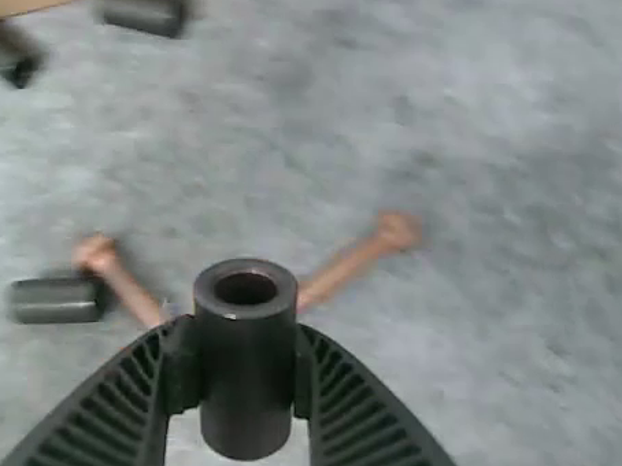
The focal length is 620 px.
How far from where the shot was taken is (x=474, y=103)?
0.802 ft

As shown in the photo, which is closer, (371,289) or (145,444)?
(145,444)

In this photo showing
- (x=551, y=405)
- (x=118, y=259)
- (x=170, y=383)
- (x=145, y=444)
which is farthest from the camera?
(x=118, y=259)

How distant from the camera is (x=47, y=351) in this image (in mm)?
246

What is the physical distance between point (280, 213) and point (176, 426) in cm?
9.2

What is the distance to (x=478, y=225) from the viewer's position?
0.236 m

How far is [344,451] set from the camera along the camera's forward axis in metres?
0.092

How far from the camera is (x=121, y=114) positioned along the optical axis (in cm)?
26.0

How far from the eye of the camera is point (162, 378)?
0.352 feet

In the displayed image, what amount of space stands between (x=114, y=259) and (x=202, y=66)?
0.089 meters

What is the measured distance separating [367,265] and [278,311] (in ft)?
0.435

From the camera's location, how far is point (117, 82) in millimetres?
262

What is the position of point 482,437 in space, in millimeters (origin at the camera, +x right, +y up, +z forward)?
(61, -73, 224)

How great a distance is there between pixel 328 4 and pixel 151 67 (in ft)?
0.259

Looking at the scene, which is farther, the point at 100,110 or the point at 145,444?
the point at 100,110

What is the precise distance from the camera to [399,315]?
234mm

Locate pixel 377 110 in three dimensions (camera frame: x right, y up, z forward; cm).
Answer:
(2.6, 4.9, 24.8)

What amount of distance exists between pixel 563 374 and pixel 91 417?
182 mm

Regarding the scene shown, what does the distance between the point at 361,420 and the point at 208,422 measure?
3.8cm

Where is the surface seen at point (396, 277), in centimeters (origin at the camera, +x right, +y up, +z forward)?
(3.3, -1.7, 23.7)

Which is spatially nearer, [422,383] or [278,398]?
[278,398]

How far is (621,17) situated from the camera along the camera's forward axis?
244 mm

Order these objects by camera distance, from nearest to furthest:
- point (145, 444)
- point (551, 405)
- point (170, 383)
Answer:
point (145, 444), point (170, 383), point (551, 405)
